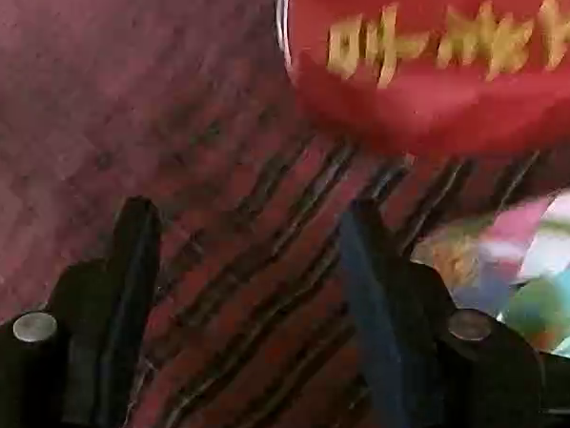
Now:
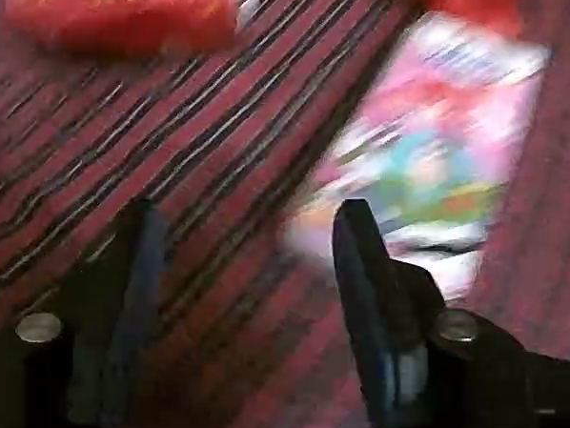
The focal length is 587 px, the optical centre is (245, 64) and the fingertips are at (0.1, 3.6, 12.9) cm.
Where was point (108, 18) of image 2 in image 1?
[517, 108]
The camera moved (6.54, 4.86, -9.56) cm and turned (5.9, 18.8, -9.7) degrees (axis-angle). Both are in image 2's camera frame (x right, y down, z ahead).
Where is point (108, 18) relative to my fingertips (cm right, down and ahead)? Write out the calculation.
Match in image 1: (517, 108)
Lens distortion: noticeable, but triangulation still works here
Without the rotation = (517, 108) rotated by (-5.9, -18.8, 9.7) degrees = (295, 190)
Shift in x = 295 - 108 = 187 px
Pixels from centre = 295 - 245 = 50 px
Depth = (focal length * move right - pixels from centre * move ahead) / shift = (587 * 6.54 - 50 * (-9.56)) / 187 = (3838.98 - (-478)) / 187 = 4316.98 / 187 = 23.1 cm
Right of the camera = (x - centre x) * depth / focal length = (108 - 245) * 23.1 / 587 = -5.4 cm
Down from the camera = (y - centre y) * depth / focal length = (18 - 64) * 23.1 / 587 = -1.8 cm
From the fingertips = (right, down, depth) - fingertips = (-5.4, -1.8, 23.1) - (0.1, 3.6, 12.9) = (-5.5, -5.4, 10.2) cm
Is that point where the fingertips would close? no
